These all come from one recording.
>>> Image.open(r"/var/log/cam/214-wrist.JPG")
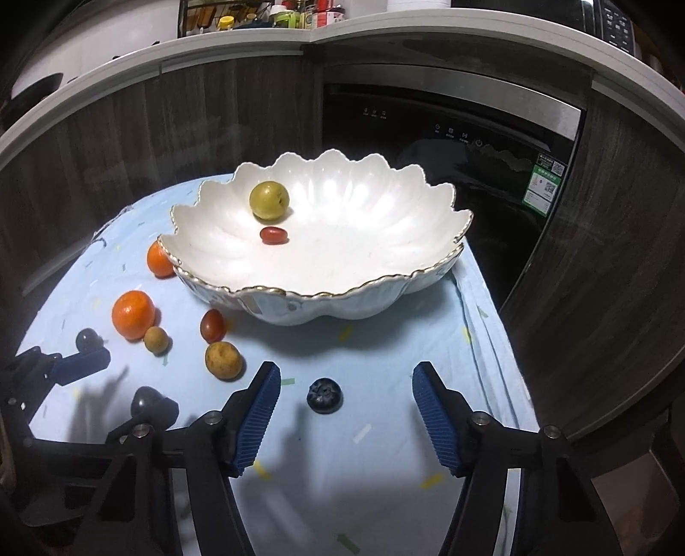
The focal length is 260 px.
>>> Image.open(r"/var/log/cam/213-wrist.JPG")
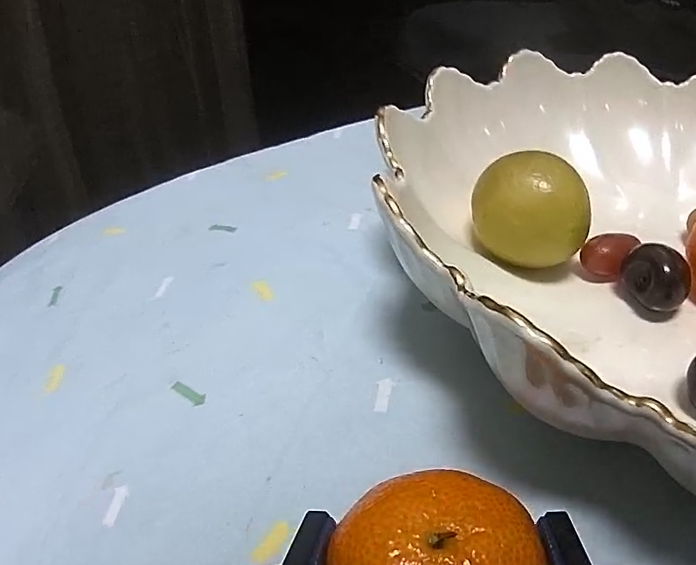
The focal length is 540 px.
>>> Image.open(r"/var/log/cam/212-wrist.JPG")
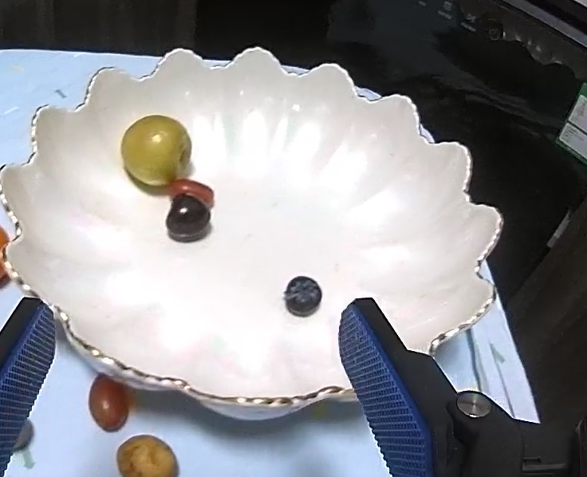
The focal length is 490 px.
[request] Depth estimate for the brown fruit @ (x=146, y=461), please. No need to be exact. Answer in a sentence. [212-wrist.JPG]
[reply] It's about 193 millimeters away.
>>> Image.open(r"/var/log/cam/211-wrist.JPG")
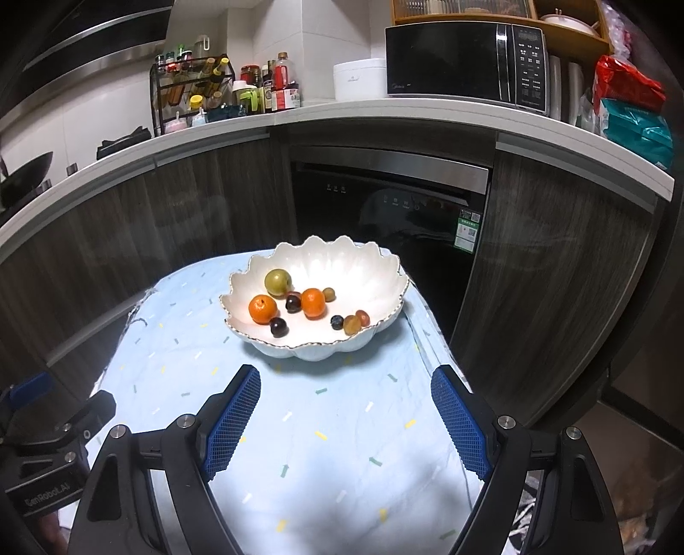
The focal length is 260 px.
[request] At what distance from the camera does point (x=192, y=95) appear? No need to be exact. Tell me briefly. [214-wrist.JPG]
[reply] Maybe 387 millimeters.
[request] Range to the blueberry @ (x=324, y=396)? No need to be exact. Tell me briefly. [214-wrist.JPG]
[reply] Looks like 149 millimeters.
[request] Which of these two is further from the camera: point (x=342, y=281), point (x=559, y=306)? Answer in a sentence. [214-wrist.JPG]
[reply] Point (x=559, y=306) is further.
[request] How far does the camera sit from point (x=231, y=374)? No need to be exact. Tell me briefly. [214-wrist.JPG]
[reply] 160 millimeters from the camera.
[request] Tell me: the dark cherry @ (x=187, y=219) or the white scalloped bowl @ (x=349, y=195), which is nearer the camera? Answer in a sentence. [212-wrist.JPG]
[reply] The dark cherry is closer.
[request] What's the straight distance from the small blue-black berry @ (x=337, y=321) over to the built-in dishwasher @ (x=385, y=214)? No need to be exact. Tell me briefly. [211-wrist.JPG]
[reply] About 331 millimeters, straight-line.
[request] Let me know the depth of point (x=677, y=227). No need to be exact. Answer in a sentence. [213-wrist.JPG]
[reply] Its depth is about 235 millimeters.
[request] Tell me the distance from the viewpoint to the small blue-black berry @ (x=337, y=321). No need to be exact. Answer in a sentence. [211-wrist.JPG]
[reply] I'd estimate 384 millimeters.
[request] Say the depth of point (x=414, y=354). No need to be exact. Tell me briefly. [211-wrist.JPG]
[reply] 345 millimeters, roughly.
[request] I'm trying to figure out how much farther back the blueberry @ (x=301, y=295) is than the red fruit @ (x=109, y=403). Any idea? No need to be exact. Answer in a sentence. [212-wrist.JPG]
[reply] The blueberry @ (x=301, y=295) sits 60 millimeters further back.
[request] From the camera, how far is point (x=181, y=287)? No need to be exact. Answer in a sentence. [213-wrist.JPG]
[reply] I'd estimate 239 millimeters.
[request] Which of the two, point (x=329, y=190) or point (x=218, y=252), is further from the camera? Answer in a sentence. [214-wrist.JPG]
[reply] I'd go with point (x=329, y=190).
